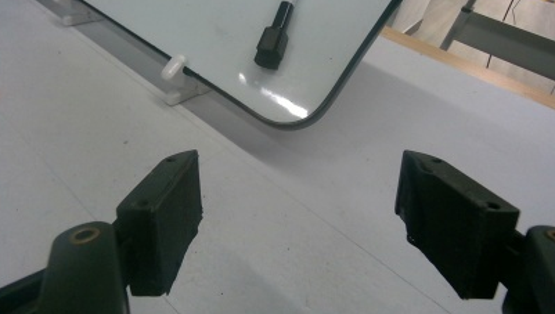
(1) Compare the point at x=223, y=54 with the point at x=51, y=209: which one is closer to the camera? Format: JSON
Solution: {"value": "point at x=51, y=209"}
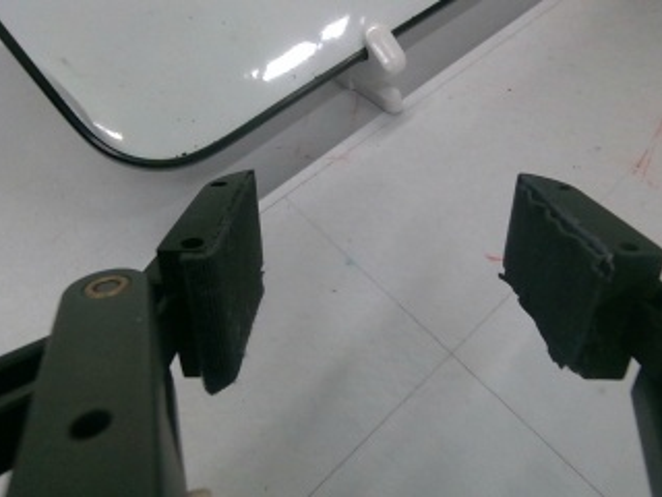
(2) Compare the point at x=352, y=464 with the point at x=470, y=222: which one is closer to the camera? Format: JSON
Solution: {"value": "point at x=352, y=464"}
